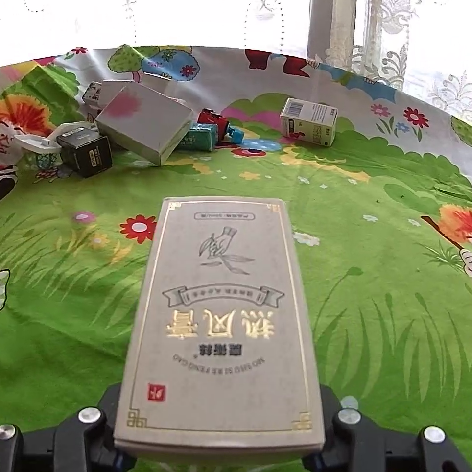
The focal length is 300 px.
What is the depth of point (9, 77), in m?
0.277
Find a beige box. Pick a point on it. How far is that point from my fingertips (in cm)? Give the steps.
Where the fingertips would meet: at (223, 362), depth ≈ 12.9 cm
Beige box: at (220, 384), depth ≈ 7.4 cm
Forward = object depth − fingertip depth = 7.4 − 12.9 = -5.5 cm
Right of the fingertips ≈ -0.1 cm
Down from the fingertips ≈ -1.0 cm
Straight-line distance = √(forward² + right² + down²) = √((-5.5)² + (-0.1)² + (-1.0)²) = 5.6 cm
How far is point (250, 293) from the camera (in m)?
0.089
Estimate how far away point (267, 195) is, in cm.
26.1
